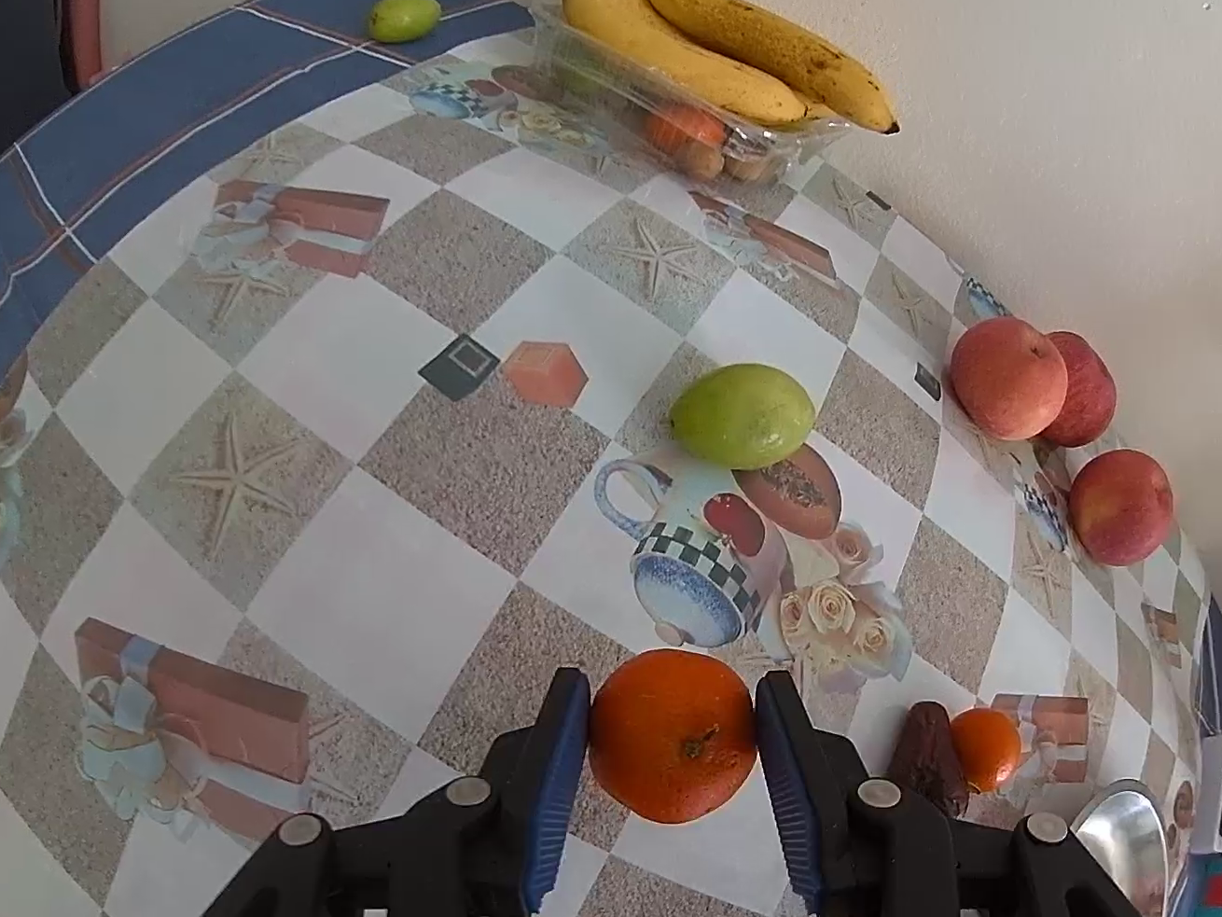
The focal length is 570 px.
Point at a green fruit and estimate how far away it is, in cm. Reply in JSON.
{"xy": [741, 417], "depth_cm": 19.4}
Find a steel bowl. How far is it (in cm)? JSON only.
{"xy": [1119, 825], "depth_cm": 23.9}
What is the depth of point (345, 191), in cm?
19.8
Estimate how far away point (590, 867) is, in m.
0.156
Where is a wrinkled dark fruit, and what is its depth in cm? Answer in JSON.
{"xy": [923, 762], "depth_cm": 19.0}
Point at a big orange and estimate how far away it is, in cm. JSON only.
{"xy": [673, 715], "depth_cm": 10.9}
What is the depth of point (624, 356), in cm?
22.2
